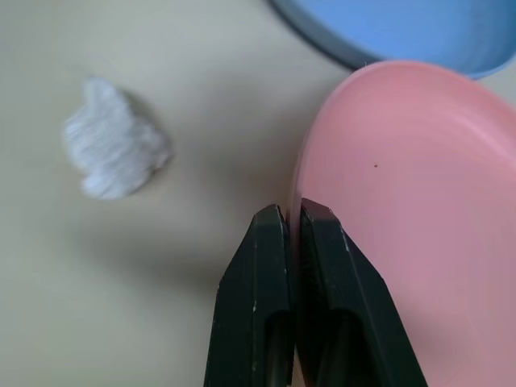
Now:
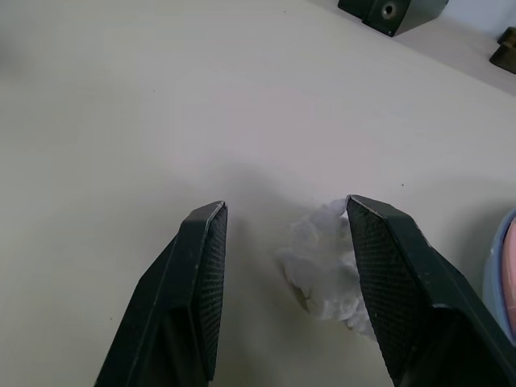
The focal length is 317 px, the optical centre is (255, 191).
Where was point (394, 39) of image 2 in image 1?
out of view
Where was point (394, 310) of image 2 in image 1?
on the gripper
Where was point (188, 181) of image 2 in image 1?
out of view
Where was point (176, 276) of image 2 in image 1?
on the gripper
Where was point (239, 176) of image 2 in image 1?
out of view
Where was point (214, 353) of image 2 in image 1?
on the gripper
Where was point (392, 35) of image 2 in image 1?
out of view
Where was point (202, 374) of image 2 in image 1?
on the gripper
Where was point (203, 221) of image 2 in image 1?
on the gripper
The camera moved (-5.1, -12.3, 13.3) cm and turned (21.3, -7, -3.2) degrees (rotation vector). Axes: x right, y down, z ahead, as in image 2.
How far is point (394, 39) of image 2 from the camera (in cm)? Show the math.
In image 1: out of view, so can't triangulate
Depth by eye ≈ 36.0 cm
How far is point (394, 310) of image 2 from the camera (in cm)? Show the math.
In image 1: it moves with the camera, so can't triangulate
Depth by eye ≈ 6.7 cm
